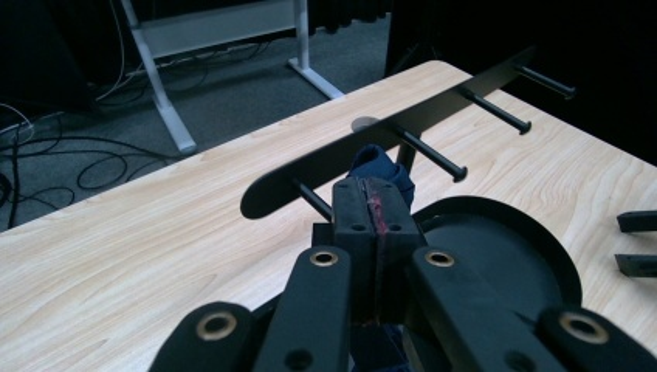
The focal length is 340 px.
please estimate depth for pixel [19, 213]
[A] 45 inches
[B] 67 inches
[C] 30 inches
[A] 45 inches
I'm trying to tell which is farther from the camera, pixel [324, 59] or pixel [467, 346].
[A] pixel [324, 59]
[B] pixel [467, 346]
[A] pixel [324, 59]
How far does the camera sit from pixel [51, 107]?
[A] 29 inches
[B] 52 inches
[B] 52 inches
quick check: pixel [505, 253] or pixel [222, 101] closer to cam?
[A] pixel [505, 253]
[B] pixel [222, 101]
[A] pixel [505, 253]
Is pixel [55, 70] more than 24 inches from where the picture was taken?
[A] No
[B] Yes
[B] Yes
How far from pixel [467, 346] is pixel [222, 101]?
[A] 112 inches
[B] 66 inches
[B] 66 inches
